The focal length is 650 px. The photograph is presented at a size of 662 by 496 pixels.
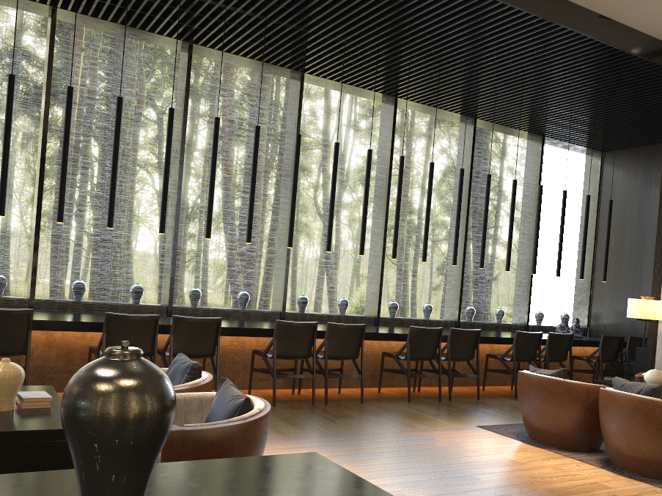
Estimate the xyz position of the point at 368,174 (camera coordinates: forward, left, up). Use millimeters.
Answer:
(7744, -443, 863)

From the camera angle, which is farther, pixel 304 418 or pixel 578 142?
pixel 578 142

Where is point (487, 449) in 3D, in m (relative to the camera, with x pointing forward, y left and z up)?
(5.07, -1.25, -1.61)

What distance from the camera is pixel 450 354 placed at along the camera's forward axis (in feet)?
24.0

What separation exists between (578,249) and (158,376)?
1115 cm

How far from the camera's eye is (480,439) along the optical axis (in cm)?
542

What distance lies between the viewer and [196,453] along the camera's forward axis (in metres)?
2.74

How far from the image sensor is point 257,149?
7050mm

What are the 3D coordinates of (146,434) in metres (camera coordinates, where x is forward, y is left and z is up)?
(1.72, 0.49, -0.50)

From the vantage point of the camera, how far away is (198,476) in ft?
7.23

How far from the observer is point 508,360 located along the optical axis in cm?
794

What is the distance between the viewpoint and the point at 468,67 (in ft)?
25.9

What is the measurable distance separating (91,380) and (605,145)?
11.0m

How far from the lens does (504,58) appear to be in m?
7.49

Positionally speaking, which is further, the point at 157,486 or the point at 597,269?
the point at 597,269

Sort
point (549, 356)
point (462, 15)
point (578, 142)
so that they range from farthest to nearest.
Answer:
point (578, 142) → point (549, 356) → point (462, 15)

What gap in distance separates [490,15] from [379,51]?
154 cm

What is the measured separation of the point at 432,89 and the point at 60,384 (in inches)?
234

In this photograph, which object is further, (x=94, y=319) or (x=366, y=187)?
(x=366, y=187)

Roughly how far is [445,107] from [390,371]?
4.30 m

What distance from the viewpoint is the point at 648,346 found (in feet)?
23.4

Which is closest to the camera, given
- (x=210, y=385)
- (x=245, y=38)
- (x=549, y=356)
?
(x=210, y=385)

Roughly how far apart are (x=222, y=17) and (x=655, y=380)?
18.6 ft
